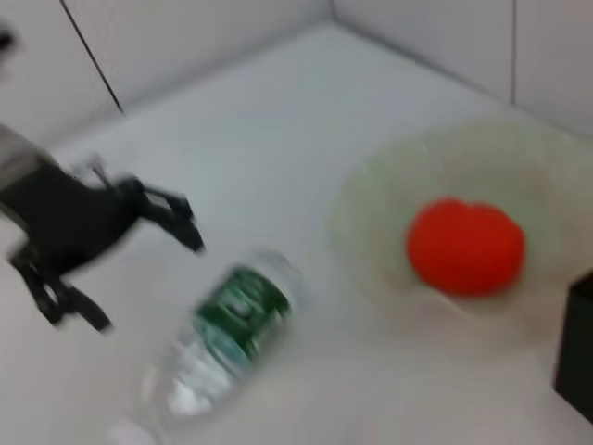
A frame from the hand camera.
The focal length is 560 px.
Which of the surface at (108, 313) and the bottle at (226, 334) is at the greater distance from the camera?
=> The surface at (108, 313)
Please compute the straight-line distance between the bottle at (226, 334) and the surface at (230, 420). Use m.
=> Roughly 0.064 m
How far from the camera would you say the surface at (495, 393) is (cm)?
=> Roughly 37.5 cm
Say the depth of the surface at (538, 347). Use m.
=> Roughly 0.393 m
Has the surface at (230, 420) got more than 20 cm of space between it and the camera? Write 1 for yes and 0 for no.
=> 1
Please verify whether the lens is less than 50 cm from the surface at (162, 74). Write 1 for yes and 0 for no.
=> 0
